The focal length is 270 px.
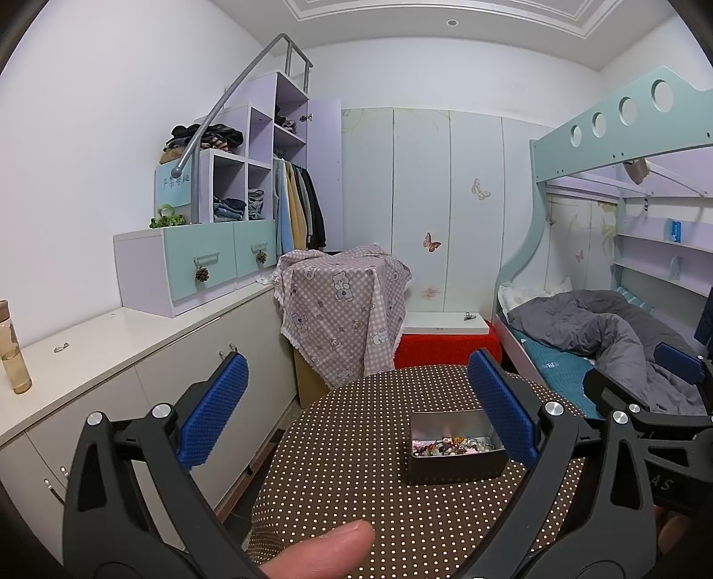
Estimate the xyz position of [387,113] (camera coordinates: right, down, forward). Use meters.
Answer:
(0.208, -1.151, 1.713)

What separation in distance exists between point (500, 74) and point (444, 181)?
1.066 meters

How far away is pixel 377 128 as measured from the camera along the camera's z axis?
1.747 m

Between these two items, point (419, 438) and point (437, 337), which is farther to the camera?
point (437, 337)

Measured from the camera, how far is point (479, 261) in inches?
71.17

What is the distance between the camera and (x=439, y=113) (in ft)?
5.412

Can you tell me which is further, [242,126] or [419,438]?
[242,126]

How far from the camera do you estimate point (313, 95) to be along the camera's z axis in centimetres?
176.8

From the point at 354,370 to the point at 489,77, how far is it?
7.263 ft

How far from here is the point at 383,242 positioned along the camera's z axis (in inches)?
74.90

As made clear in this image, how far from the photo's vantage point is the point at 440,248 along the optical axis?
1.844m

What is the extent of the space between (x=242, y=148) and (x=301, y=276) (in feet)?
2.191

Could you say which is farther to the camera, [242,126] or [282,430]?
[282,430]

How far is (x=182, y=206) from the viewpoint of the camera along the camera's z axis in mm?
913

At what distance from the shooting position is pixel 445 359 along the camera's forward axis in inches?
63.48

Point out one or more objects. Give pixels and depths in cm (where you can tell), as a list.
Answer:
- tin [455,459]: 27.6 cm
- white cabinet counter [112,339]
- bottle [11,352]

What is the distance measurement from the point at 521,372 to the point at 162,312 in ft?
5.400

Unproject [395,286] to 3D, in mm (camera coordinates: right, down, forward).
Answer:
(220, 63, 1605)
